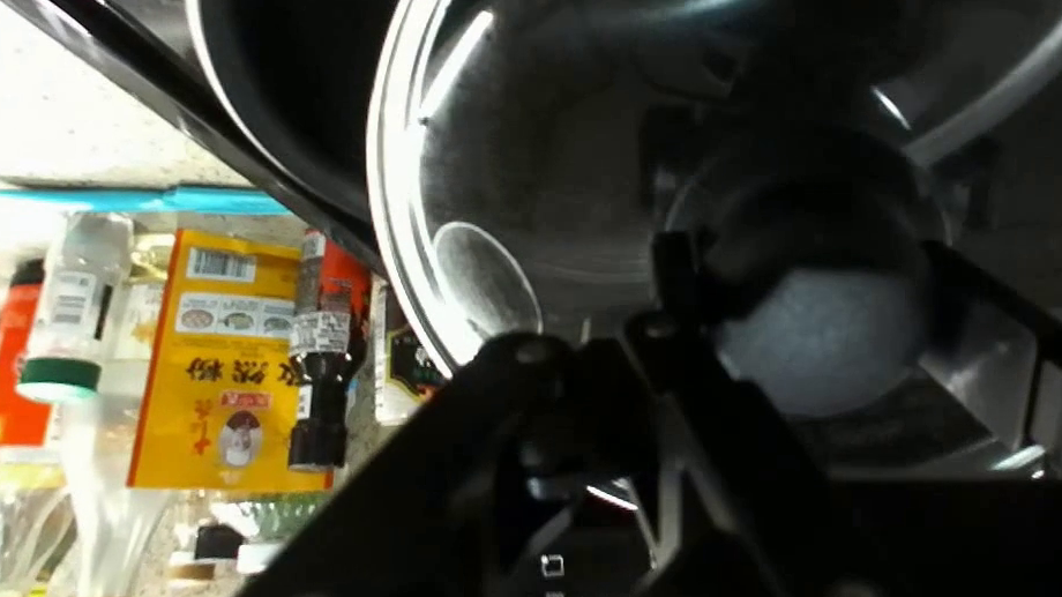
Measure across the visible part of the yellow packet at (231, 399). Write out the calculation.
Actual size ≈ 16.7 cm
Endpoints: (228, 488), (238, 239)
Size in pixels = √((238 − 228)² + (488 − 239)²) = 249 px
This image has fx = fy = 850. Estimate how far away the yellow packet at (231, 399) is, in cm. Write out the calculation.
Depth = focal length × actual size ÷ size in pixels = 850 × 16.7 ÷ 249 = 57.0 cm
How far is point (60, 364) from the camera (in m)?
0.505
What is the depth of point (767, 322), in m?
0.147
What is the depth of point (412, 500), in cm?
8.9
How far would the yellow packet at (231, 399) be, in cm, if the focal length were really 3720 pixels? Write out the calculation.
Depth = focal length × actual size ÷ size in pixels = 3720 × 16.7 ÷ 249 = 249.5 cm
